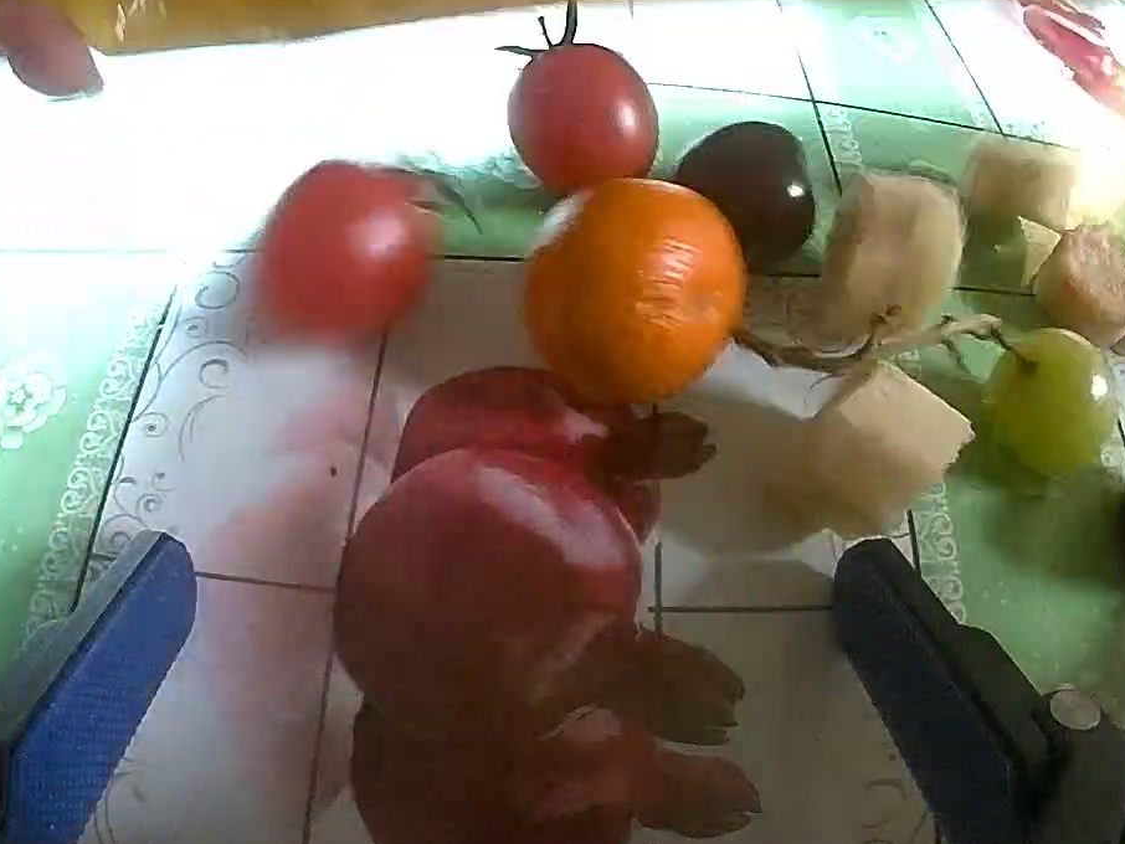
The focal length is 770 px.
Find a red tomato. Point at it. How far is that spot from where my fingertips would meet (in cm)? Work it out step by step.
Where the fingertips would meet: pixel (513, 539), depth ≈ 13.1 cm
Red tomato: pixel (348, 243), depth ≈ 12.3 cm
Ahead = object depth - fingertip depth = 12.3 - 13.1 = -0.8 cm
Right of the fingertips ≈ -2.7 cm
Down from the fingertips ≈ -5.1 cm
Straight-line distance = sqrt(ahead^2 + right^2 + down^2) = sqrt((-0.8)^2 + (-2.7)^2 + (-5.1)^2) = 5.8 cm
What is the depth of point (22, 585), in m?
0.109
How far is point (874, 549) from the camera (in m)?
0.102
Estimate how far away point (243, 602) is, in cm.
11.1
